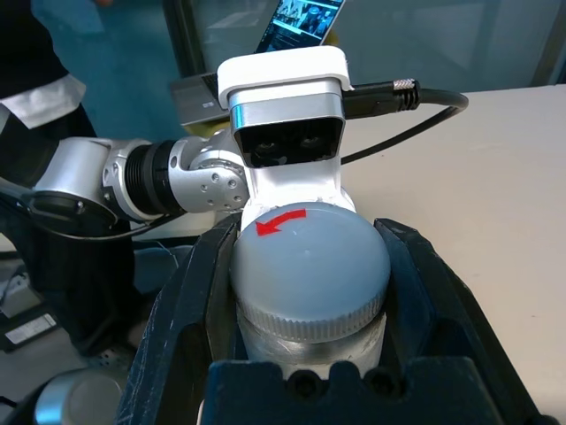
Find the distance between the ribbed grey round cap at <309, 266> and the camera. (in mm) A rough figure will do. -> From where the picture was taken, the ribbed grey round cap at <309, 266> is about 100 mm away.
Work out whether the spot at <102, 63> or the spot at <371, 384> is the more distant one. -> Between the spot at <102, 63> and the spot at <371, 384>, the more distant from the lens is the spot at <102, 63>.
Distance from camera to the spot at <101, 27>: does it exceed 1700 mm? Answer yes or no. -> No.
